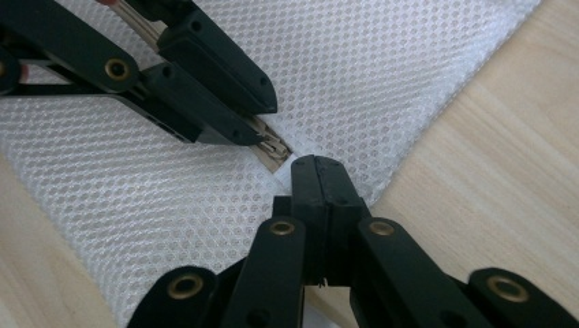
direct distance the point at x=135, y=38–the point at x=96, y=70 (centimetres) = 8
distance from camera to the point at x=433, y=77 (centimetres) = 12
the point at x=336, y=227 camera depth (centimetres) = 7
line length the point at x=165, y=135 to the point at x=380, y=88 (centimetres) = 9
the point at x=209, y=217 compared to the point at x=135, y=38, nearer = point at x=209, y=217
